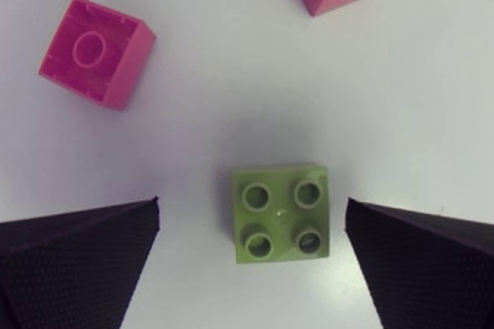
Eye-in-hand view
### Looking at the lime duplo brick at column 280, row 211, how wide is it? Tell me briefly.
Somewhere near 0.031 m.

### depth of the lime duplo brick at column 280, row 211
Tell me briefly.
Somewhere near 0.106 m.

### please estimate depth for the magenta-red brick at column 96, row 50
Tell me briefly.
About 0.108 m from the camera.

